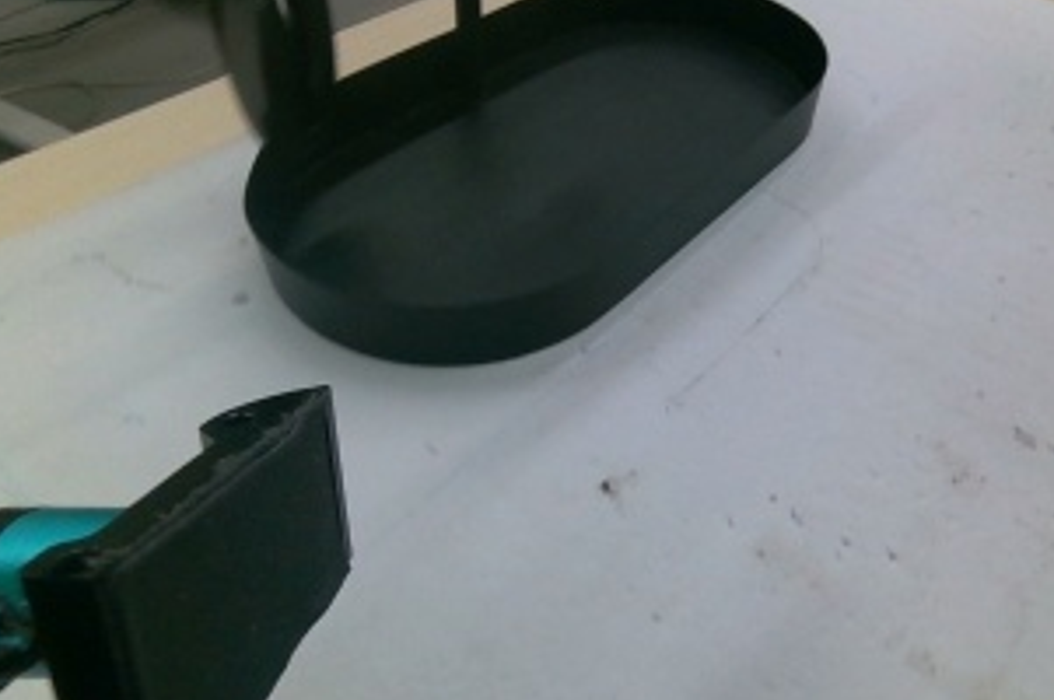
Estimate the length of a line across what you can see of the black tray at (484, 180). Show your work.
Physical span ≈ 20.3 cm
Opposite edges: (261, 157), (758, 176)
Apparent span = √((758 - 261)² + (176 - 157)²) = 497 px
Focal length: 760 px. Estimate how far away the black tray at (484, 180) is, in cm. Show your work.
Distance from the camera = focal length × physical span / apparent span = 760 × 20.3 / 497 = 31.0 cm
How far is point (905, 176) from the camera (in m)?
0.36
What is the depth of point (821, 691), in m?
0.20
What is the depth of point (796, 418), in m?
0.26
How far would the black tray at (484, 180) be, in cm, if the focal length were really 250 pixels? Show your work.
Distance from the camera = focal length × physical span / apparent span = 250 × 20.3 / 497 = 10.2 cm
